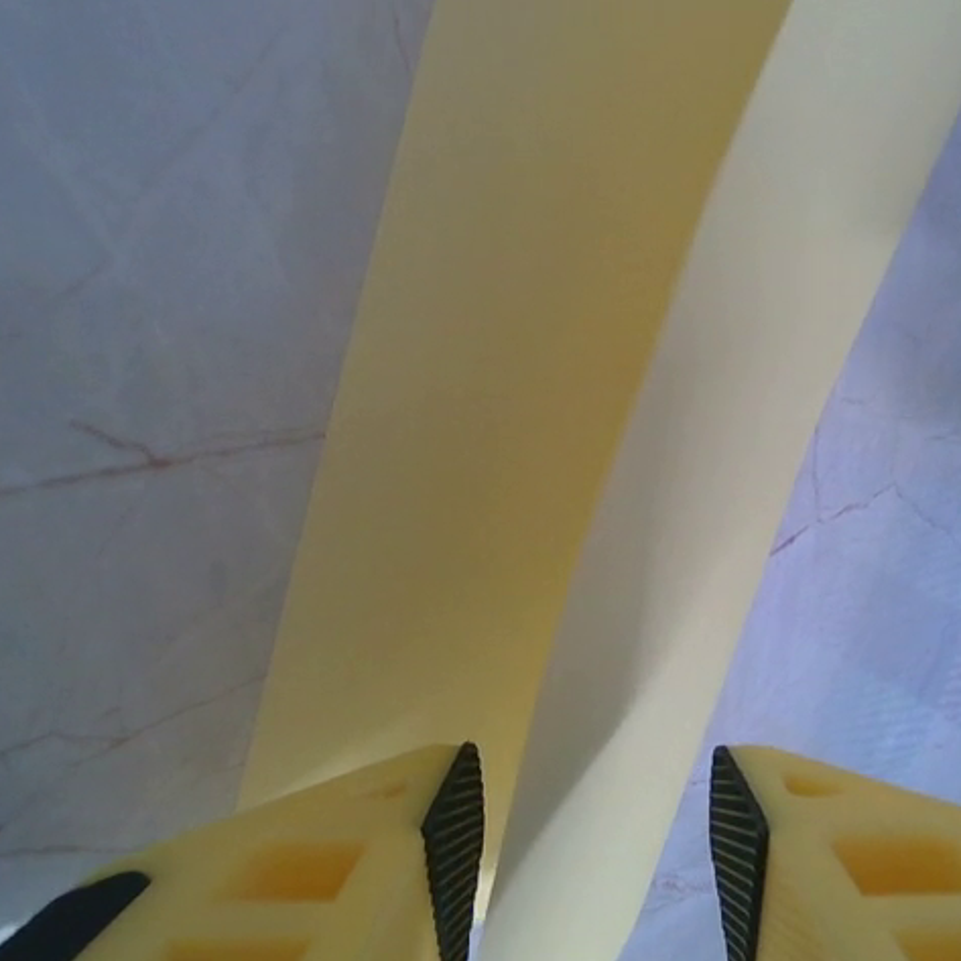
How far the fingers are from the paper seen at (x=541, y=401)? (in cm) A rough figure will do.
Approximately 5 cm
